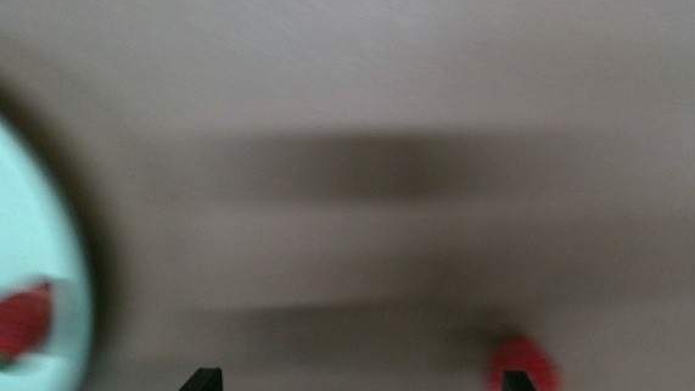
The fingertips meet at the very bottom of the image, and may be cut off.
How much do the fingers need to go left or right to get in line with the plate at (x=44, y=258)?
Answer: 13.4 cm left.
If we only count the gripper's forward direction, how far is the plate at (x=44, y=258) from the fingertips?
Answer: Roughly 3.2 cm ahead of the tips.
